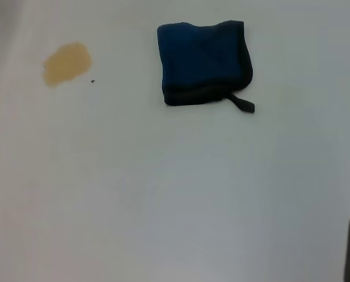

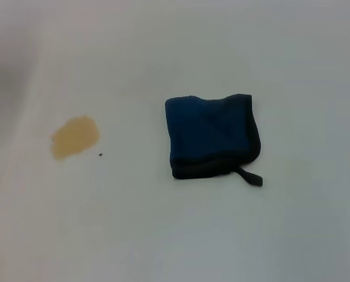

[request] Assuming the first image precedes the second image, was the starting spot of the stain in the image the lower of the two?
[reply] No
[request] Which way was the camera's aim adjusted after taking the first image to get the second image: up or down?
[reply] Up
